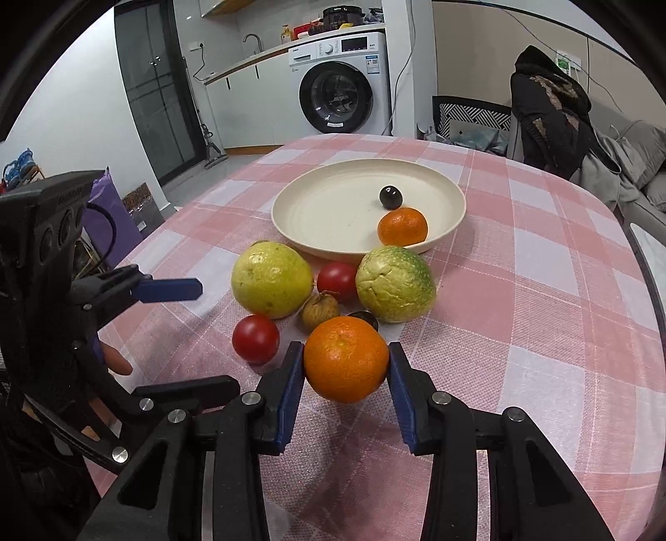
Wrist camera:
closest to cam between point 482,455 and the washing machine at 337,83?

point 482,455

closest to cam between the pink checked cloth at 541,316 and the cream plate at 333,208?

the pink checked cloth

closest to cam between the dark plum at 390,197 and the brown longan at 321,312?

the brown longan

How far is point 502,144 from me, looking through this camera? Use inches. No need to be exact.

48 in

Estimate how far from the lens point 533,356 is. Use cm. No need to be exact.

14 cm

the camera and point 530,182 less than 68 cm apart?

yes

